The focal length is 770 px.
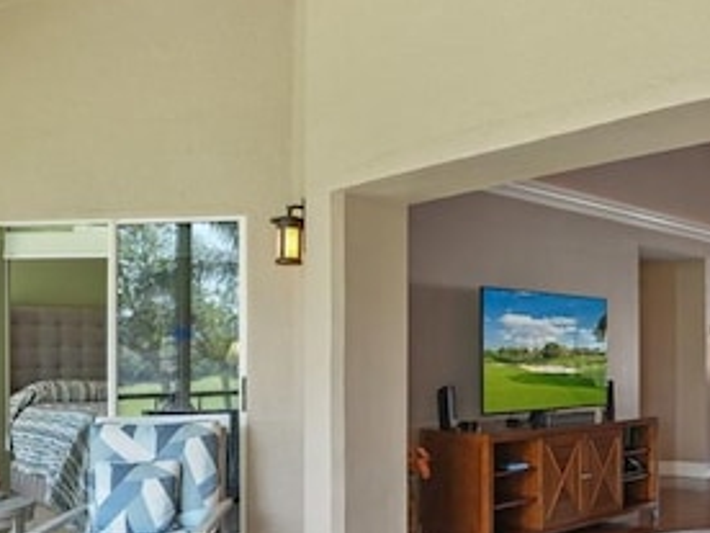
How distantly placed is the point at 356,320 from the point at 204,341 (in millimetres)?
1158

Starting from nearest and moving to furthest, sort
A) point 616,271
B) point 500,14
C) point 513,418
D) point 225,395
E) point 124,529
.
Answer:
point 500,14 < point 124,529 < point 225,395 < point 513,418 < point 616,271

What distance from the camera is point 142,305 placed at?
458 cm

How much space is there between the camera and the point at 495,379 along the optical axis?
5.21m

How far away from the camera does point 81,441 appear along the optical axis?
4.53 meters

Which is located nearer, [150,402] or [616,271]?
[150,402]

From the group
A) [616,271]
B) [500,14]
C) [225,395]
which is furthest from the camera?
[616,271]

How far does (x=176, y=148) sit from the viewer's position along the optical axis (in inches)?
180

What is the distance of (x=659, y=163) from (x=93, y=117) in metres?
4.80

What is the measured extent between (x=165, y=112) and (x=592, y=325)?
3.52 m

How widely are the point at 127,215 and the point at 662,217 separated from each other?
465cm

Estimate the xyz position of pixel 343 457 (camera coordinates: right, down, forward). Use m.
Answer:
(-0.05, 0.94, 3.70)

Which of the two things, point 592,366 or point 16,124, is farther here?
point 592,366

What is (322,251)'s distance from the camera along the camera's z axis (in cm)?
388

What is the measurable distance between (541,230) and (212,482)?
330cm

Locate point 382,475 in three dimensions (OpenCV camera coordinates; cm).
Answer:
(14, 107, 385)

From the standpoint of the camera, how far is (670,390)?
7760mm

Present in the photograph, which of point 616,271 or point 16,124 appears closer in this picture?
point 16,124

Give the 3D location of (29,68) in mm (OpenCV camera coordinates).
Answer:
(-1811, -1086, 4688)

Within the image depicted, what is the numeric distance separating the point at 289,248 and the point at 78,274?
1421 millimetres

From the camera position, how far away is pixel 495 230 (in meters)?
5.61

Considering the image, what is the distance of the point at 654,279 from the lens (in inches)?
318

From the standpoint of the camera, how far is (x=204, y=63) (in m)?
4.61
